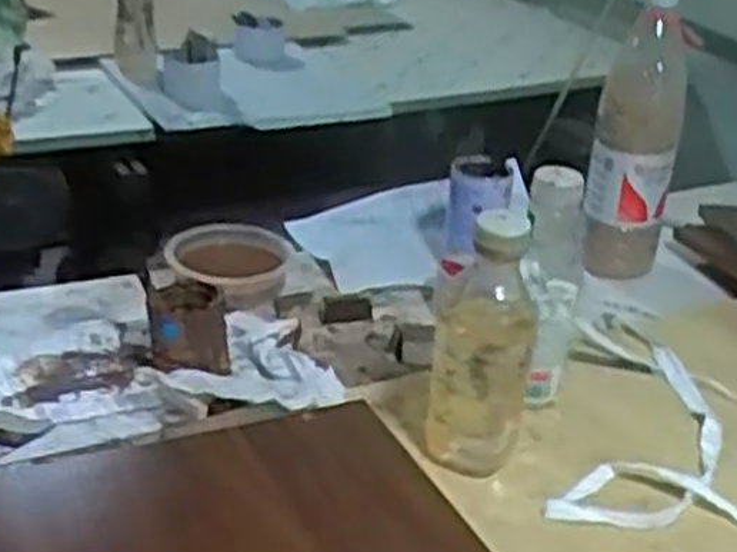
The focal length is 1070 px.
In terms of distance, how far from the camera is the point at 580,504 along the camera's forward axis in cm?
80.9

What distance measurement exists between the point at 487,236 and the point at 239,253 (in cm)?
42.6

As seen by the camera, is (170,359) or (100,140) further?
(100,140)

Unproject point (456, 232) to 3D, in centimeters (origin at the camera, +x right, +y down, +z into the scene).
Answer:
(9.9, -4.9, 120.5)

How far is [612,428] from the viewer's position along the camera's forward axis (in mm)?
894

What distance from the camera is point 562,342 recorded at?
905 millimetres

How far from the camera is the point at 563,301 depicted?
88.0 centimetres

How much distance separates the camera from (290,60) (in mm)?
1772

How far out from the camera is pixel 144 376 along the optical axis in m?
0.882

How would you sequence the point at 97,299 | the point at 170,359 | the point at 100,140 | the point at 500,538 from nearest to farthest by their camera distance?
the point at 500,538, the point at 170,359, the point at 97,299, the point at 100,140

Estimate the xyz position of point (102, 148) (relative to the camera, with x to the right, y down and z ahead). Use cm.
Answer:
(-33.6, -16.1, 135.7)

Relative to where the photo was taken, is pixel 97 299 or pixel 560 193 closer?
pixel 560 193

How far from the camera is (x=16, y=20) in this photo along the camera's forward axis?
152.1cm

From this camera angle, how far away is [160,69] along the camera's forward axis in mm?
1570

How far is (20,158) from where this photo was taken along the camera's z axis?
4.407ft

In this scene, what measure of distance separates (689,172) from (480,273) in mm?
966

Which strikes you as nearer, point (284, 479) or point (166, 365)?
point (284, 479)

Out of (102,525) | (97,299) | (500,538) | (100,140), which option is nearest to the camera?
(102,525)

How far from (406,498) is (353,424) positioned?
0.268 ft

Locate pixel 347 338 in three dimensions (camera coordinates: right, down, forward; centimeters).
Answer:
(-2.0, 6.0, 102.6)

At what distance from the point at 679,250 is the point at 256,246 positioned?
49.1 centimetres

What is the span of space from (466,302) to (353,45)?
1230mm

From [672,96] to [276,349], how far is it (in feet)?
1.680
